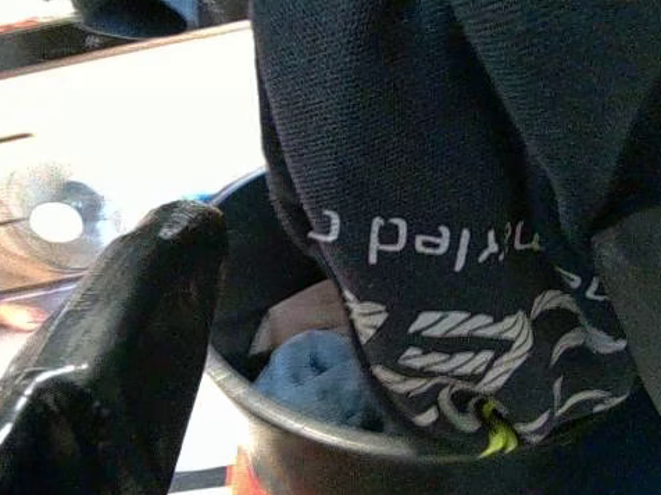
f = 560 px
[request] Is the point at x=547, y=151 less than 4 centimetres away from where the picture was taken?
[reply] Nope.
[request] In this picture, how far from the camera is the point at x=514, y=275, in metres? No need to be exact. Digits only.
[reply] 0.11
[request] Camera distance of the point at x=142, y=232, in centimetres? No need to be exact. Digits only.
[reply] 8
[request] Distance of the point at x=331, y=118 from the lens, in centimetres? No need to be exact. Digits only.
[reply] 9
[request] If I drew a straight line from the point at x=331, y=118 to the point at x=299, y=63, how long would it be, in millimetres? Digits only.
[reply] 10
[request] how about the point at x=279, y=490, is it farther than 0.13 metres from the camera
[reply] Yep.
